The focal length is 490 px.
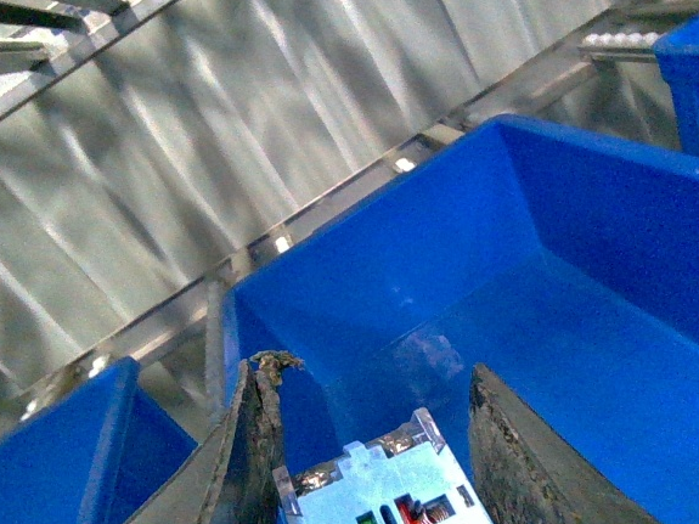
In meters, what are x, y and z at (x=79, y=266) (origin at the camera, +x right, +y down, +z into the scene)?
(-0.495, 0.009, 0.877)

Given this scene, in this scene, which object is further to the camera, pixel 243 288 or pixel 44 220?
pixel 44 220

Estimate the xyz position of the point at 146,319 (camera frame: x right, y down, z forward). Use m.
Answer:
(-0.377, 0.106, 0.891)

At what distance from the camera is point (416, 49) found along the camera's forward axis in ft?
2.880

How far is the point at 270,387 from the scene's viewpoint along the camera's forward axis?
86mm

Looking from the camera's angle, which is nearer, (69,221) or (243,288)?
(243,288)

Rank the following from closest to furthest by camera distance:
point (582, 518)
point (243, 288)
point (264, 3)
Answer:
1. point (582, 518)
2. point (243, 288)
3. point (264, 3)

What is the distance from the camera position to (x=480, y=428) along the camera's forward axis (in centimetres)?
8.8

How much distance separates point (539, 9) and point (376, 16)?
0.309 meters

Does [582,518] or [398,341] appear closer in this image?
[582,518]

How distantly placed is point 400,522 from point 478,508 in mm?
14

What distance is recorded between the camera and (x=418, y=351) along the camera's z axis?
513 millimetres

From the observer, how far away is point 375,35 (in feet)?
2.819

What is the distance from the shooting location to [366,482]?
82 millimetres

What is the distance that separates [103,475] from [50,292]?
677 mm

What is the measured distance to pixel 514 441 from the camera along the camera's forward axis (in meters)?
0.075

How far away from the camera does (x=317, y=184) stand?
3.008 feet

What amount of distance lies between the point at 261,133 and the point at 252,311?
1.613 ft

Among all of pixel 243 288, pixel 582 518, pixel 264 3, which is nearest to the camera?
pixel 582 518

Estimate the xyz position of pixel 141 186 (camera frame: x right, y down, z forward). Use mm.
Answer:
(-371, -134, 859)

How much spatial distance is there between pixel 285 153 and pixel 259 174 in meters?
0.060

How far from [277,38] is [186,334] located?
0.551 metres

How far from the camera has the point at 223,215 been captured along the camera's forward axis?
0.903 metres
